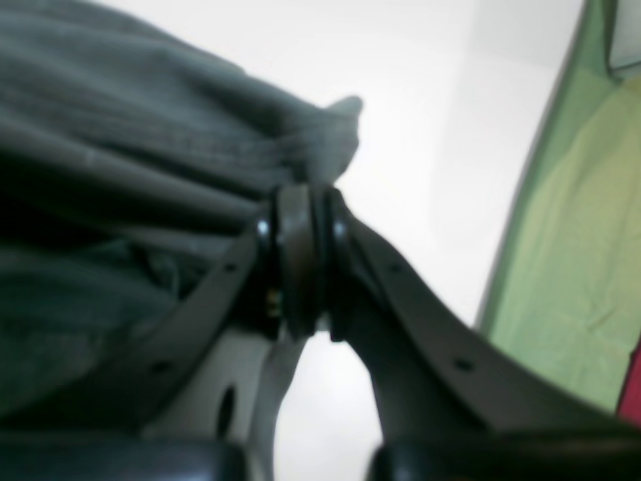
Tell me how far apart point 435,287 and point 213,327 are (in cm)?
23.9

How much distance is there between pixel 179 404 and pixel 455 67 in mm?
308

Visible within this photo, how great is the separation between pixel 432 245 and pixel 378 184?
65 millimetres

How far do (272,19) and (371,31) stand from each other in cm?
7.2

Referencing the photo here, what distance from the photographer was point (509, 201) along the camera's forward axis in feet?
1.029

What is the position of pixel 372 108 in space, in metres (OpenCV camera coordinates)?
(0.036, -0.091, 0.253)

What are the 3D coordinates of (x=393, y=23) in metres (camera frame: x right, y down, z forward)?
(0.052, -0.154, 0.259)

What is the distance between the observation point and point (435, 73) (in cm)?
27.6

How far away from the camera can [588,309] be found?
362 millimetres

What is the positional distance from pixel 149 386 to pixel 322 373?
0.660ft

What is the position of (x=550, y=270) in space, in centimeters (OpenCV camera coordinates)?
(20.9, 2.8, 33.4)

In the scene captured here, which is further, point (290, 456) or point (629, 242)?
point (629, 242)

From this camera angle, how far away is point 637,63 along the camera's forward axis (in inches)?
13.32

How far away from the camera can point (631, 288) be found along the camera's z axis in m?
0.393

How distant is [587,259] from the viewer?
0.357 metres

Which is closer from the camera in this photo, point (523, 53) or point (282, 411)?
point (282, 411)

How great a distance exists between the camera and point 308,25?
23.2 centimetres

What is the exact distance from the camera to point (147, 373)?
5.5 centimetres

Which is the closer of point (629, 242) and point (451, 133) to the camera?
point (451, 133)

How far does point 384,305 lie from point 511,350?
0.964 feet

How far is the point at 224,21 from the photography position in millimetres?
209
